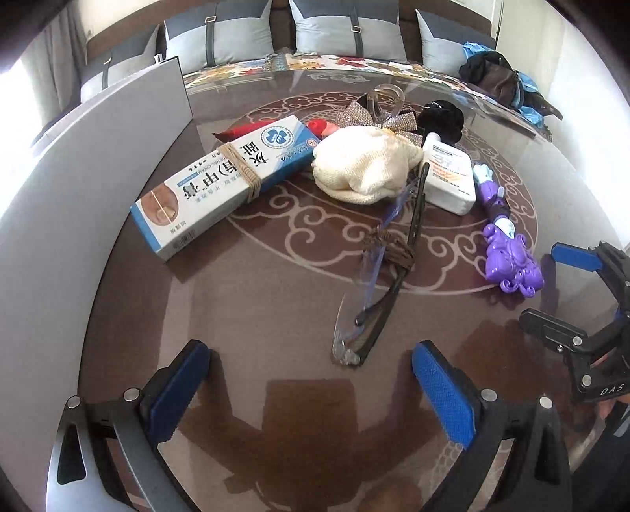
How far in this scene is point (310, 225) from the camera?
0.152 metres

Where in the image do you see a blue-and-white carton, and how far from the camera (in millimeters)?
(221, 177), 138 millimeters

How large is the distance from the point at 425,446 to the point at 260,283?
0.407 ft

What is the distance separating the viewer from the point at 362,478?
3.19 inches

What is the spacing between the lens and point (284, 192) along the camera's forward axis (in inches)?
6.60

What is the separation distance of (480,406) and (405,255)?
8.7cm

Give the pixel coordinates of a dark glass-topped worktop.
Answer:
(276, 299)

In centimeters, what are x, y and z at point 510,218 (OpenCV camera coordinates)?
(18.7, -5.0, 16.3)

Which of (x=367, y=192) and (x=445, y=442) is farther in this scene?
(x=367, y=192)

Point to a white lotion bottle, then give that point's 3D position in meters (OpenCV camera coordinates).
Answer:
[449, 177], at (0.112, -0.075, 0.159)

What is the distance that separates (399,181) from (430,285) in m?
0.066

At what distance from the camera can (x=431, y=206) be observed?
6.41 inches

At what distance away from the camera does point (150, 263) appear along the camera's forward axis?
0.458 ft

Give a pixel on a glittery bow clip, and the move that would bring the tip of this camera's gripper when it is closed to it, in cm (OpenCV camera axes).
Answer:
(378, 114), offset (6.7, -18.5, 5.8)

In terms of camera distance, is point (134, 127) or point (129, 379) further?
point (134, 127)

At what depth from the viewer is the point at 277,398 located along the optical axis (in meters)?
0.102

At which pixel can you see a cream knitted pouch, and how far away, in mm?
(362, 166), 132 mm

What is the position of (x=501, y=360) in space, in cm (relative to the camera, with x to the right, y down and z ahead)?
(11.6, 5.3, 10.4)

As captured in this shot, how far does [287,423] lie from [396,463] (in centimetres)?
5.7

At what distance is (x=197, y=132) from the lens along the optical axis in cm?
23.0

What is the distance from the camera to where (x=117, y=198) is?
0.476 feet

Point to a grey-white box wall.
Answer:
(59, 189)

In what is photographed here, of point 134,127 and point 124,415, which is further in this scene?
point 134,127
